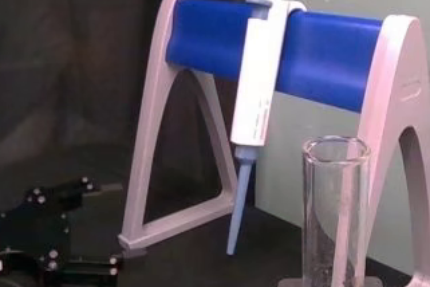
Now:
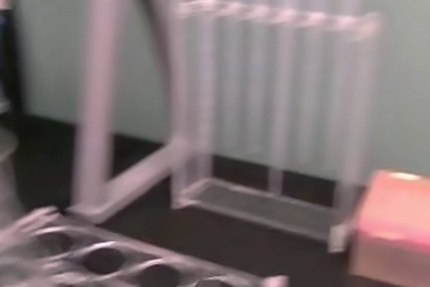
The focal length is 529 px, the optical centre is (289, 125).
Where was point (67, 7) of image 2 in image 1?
hidden
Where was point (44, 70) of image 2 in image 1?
[275, 146]
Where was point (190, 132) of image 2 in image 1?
out of view
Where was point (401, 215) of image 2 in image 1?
out of view
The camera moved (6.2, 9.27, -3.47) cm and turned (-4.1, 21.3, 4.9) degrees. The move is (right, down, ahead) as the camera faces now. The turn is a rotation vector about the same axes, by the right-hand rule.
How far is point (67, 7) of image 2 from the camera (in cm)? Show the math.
In image 1: hidden, so can't triangulate
Depth ≈ 95.0 cm
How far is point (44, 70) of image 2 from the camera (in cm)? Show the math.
In image 1: (275, 146)
Lens distortion: small
With the camera's turn undone = (275, 146) rotated by (4.1, -21.3, -4.9) degrees = (67, 118)
Shift in y = 118 − 70 = 48 px
Pixels from centre = 118 − 125 = -7 px
Depth = (focal length × move down − pixels from centre × move ahead) ÷ shift = (529 × 9.27 − (-7) × (-3.47)) ÷ 48 = (4903.83 − 24.29) ÷ 48 = 4879.54 ÷ 48 = 101.7 cm
